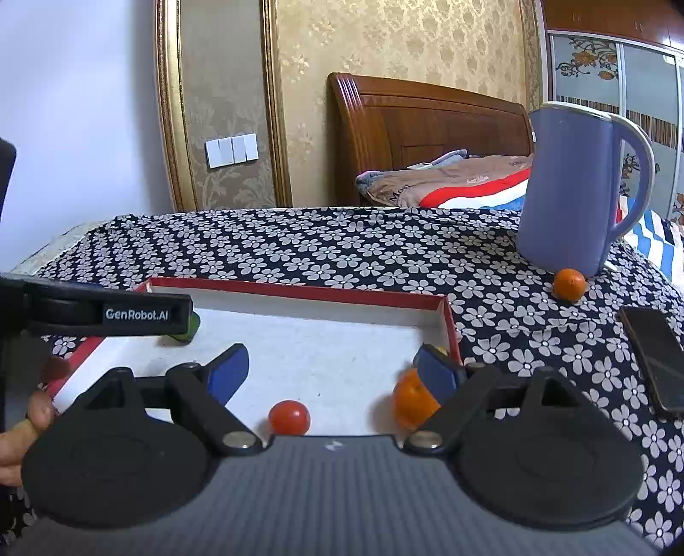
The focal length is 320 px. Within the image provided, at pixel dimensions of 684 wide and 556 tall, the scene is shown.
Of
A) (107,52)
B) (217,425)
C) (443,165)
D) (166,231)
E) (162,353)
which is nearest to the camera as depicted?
(217,425)

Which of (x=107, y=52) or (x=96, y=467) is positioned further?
(x=107, y=52)

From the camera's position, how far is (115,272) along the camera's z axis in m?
0.434

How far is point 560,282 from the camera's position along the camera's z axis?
0.305 meters

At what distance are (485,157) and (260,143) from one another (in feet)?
3.855

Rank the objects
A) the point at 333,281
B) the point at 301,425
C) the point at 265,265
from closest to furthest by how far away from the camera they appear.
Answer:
the point at 301,425, the point at 333,281, the point at 265,265

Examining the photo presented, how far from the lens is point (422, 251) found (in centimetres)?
43.2

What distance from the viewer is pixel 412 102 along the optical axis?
4.162ft

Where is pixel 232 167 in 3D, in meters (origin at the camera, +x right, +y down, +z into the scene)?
(-0.333, -0.345, 0.985)

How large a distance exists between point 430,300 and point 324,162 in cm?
106.0

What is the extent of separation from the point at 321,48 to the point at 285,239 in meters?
0.977

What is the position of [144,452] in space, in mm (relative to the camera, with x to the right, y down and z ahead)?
(-36, 35, 46)

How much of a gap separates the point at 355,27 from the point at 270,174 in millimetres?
756

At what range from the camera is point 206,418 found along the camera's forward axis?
6.3cm

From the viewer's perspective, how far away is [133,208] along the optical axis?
0.909 meters

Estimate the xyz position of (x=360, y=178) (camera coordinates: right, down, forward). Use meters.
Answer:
(0.101, -0.339, 1.136)

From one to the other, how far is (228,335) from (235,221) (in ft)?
1.140

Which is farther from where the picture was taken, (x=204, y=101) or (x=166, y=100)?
(x=204, y=101)

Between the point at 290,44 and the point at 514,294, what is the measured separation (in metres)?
1.126

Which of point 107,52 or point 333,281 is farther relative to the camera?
point 107,52

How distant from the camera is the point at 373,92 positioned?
45.52 inches

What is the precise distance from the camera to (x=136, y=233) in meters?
0.560

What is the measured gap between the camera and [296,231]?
512 millimetres
